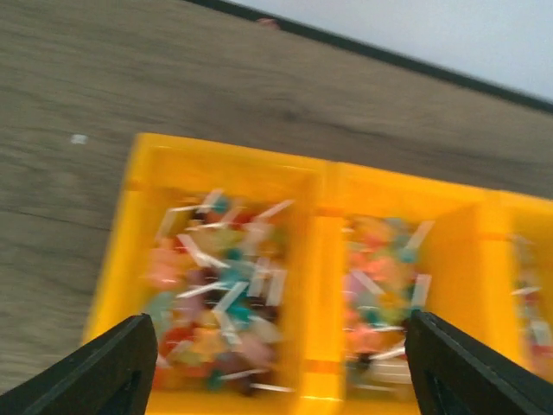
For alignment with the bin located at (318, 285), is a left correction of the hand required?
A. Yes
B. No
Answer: B.
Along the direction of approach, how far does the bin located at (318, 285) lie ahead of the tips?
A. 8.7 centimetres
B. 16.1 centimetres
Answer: A.
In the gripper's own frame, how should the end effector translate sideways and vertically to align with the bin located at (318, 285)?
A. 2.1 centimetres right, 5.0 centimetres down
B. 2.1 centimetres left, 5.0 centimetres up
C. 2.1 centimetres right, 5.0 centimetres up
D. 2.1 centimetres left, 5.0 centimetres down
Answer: A.
